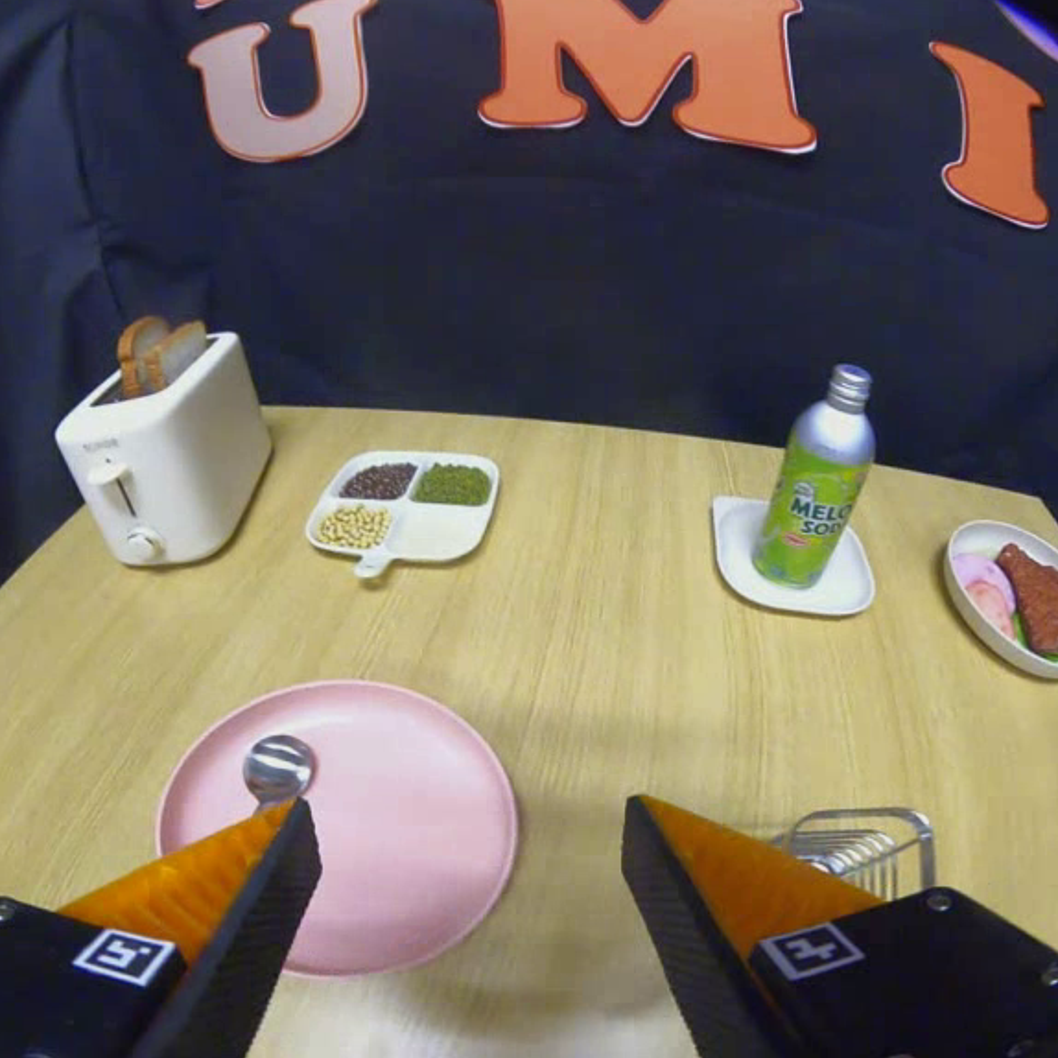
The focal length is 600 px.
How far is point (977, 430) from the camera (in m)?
0.537
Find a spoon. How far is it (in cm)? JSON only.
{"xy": [279, 767], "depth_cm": 32.0}
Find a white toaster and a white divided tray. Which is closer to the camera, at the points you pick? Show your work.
White toaster: at (166, 463), depth ≈ 41.4 cm
White divided tray: at (448, 531), depth ≈ 49.2 cm
Comparison: 41.4 < 49.2
Closer: white toaster
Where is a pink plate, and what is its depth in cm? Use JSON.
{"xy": [402, 804], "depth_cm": 31.0}
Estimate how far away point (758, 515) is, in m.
0.492
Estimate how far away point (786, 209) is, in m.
0.449
